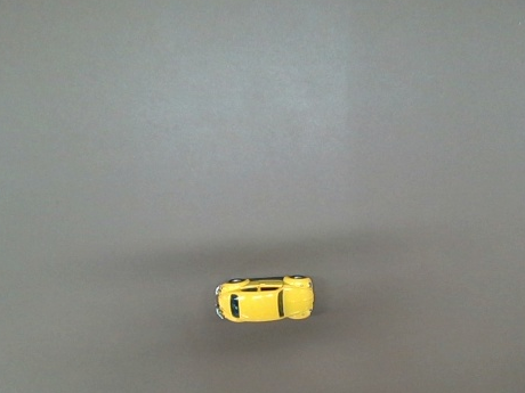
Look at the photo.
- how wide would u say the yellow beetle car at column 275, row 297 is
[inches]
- around 1.8 inches
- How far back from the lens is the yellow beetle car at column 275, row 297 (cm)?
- around 47.3 centimetres
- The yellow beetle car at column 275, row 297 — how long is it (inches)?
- around 4.2 inches
